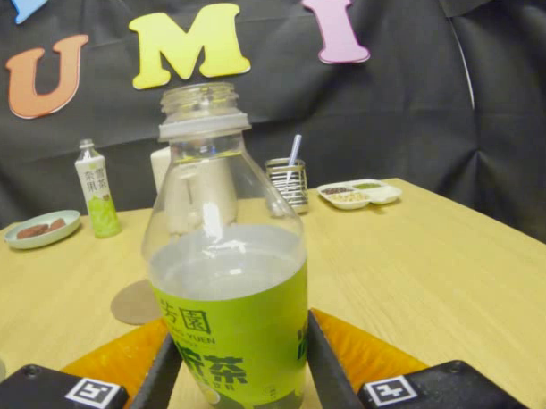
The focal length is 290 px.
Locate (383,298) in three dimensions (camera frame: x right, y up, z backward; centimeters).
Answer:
(11.6, -11.1, -26.7)

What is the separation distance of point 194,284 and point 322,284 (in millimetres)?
247

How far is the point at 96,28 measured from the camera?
62.4 cm

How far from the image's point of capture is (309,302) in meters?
0.279

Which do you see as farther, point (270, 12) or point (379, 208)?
point (270, 12)

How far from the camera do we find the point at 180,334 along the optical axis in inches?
3.98

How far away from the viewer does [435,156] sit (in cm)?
79.5

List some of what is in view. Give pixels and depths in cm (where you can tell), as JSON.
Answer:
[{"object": "white divided tray", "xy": [359, 193], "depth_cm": 58.9}, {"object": "uncapped clear bottle", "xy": [229, 293]}, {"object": "round cork coaster", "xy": [135, 304], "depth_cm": 27.8}, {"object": "wooden table", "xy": [470, 293], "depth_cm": 24.1}, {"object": "metal tin", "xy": [288, 181], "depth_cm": 55.6}, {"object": "green plate", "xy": [42, 229]}]

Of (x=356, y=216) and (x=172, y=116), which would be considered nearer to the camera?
(x=172, y=116)

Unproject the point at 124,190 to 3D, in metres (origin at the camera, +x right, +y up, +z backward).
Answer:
(-0.427, 0.045, -0.755)

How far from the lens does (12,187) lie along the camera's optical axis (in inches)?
25.91

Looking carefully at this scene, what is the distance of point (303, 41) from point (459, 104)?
55.2 cm

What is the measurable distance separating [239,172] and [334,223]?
0.430 meters

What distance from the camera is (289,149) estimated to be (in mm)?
807

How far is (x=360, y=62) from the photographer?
74.3 centimetres

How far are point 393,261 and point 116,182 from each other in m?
0.745

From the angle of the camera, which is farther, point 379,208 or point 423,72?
point 423,72

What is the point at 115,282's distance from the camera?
33.1 centimetres
